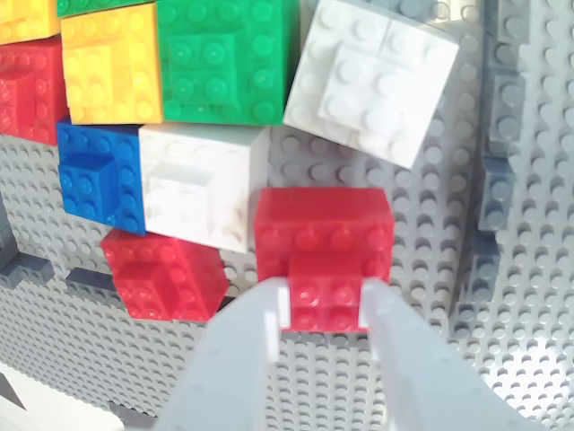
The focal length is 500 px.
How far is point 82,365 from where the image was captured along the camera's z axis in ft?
0.783

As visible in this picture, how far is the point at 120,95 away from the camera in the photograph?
117 mm

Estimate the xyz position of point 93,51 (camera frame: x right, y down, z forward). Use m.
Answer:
(-0.056, -0.037, 0.106)

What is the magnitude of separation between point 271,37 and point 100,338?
18.4 centimetres

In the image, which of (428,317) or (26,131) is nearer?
(26,131)

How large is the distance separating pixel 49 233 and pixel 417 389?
179 millimetres

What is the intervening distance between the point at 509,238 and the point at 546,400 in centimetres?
8.9

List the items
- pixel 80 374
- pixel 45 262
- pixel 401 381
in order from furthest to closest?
1. pixel 80 374
2. pixel 45 262
3. pixel 401 381

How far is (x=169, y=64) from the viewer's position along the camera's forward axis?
11.2cm

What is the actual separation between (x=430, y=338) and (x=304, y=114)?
5.9 cm

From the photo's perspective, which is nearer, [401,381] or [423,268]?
[401,381]

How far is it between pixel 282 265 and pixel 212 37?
57mm

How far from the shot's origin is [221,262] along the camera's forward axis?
17.0 cm

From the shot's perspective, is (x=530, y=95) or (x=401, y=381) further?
(x=530, y=95)

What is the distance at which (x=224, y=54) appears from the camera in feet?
0.355

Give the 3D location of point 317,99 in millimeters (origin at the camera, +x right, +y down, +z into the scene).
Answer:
(1, -23, 114)

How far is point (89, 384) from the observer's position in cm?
24.7

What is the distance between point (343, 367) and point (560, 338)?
0.289 feet

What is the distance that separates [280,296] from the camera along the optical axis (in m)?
0.107

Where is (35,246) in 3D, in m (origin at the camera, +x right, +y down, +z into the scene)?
(-0.134, 0.024, 0.198)

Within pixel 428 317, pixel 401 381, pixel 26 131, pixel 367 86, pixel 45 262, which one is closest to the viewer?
pixel 401 381

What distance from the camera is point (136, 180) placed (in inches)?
5.30

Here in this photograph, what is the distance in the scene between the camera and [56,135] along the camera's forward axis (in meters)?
0.134
